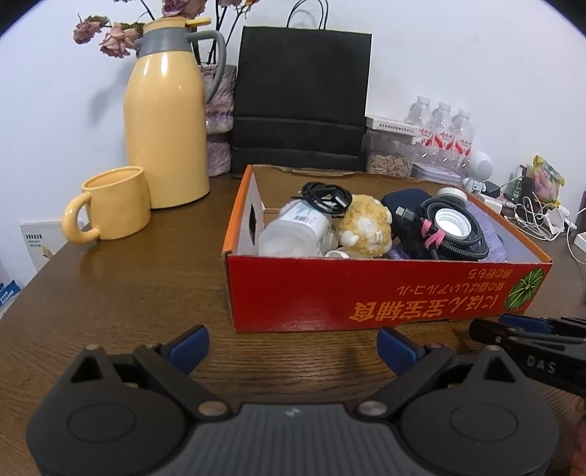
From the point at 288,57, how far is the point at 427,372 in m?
0.54

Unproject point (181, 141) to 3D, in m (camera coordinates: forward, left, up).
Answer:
(0.350, 0.168, 0.182)

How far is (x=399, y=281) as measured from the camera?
17.7cm

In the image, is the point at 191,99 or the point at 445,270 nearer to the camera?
the point at 445,270

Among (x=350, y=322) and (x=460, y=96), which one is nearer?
(x=350, y=322)

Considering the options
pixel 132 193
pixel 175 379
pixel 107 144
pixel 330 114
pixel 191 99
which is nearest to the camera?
pixel 175 379

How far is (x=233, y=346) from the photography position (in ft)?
0.63

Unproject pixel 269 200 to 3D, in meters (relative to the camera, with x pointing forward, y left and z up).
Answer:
(0.372, 0.034, 0.089)

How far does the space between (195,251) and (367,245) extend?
0.18m

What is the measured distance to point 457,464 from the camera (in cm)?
3.6

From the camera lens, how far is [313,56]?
40.1 cm

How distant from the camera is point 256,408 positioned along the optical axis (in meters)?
0.06

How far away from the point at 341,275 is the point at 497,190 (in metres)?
0.72

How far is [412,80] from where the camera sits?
0.50 metres

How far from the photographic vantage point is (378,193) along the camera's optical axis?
14.78 inches

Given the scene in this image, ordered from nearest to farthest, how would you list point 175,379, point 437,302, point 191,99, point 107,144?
point 175,379 → point 437,302 → point 191,99 → point 107,144

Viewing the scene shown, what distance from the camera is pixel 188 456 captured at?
1.64 inches

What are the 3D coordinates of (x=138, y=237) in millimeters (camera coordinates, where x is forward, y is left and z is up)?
(313, 204, 35)

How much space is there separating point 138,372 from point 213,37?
1.426 feet

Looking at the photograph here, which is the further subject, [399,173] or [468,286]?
[399,173]

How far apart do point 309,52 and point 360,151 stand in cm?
22.4

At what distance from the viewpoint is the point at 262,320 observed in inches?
7.59

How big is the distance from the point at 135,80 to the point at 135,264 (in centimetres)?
27.7
